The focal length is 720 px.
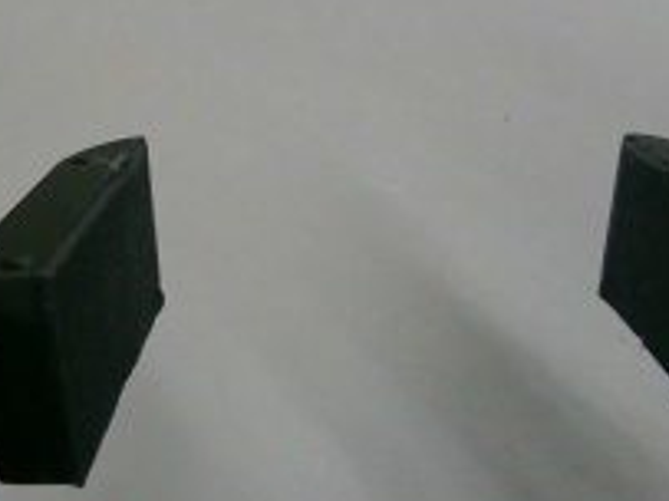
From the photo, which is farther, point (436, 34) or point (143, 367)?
point (436, 34)

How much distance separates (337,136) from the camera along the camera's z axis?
176 millimetres

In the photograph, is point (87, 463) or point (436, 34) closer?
point (87, 463)

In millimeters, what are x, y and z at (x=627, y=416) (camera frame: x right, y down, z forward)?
(53, 30, 131)

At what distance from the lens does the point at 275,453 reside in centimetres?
14.0

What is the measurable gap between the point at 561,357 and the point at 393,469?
3.8 cm

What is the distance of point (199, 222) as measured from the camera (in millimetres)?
171

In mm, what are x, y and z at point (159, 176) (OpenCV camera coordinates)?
(-44, -19, 180)

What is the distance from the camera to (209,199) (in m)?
0.173

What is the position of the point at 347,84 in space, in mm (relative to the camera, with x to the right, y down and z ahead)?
(3, -43, 183)

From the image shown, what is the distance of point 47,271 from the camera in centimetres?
7.0

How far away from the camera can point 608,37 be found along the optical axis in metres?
0.175

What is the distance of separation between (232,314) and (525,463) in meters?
0.066

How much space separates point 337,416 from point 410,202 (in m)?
0.051

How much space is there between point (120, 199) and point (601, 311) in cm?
9.7

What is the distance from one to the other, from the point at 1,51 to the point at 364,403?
15.9 cm

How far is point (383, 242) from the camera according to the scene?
6.25 inches

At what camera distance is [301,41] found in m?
0.194

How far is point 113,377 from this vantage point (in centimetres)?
8.8

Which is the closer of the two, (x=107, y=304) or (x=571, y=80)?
(x=107, y=304)

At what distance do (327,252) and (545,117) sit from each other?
0.061 metres

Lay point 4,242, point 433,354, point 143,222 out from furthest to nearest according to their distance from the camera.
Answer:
point 433,354 > point 143,222 > point 4,242

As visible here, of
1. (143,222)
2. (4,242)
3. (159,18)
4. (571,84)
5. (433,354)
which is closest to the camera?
(4,242)
